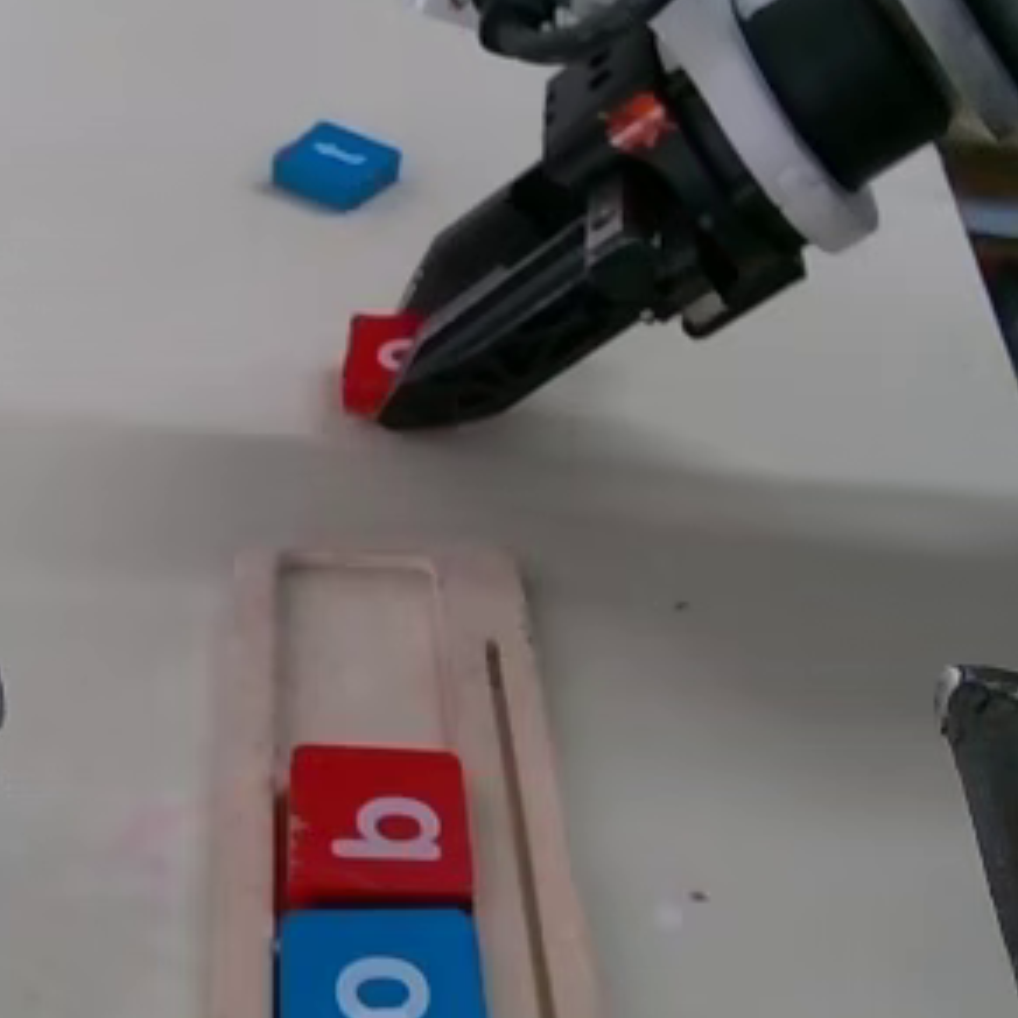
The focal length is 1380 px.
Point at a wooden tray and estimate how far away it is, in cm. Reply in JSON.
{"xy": [372, 652], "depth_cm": 26.9}
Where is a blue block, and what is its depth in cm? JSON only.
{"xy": [383, 1002], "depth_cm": 20.6}
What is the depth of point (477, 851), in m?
0.234
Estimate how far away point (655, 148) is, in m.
0.266
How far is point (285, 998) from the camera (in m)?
0.206
